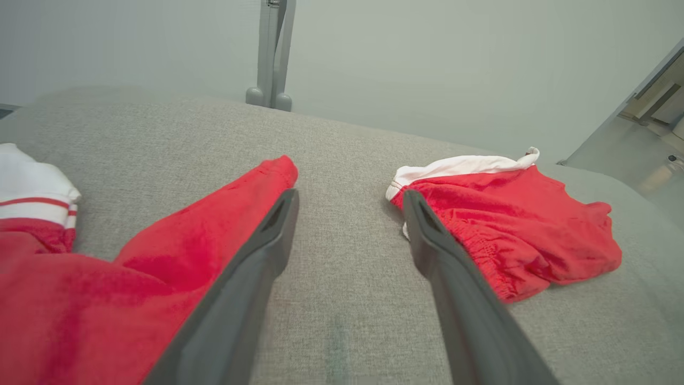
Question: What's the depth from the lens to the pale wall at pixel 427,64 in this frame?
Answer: 592 millimeters

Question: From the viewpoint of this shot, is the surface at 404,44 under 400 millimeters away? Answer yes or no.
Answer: No

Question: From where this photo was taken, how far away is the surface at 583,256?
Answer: 212 millimeters

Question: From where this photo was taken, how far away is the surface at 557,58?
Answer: 601 millimeters

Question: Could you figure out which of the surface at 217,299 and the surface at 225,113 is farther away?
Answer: The surface at 225,113

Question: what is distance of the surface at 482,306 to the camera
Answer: 59 millimeters

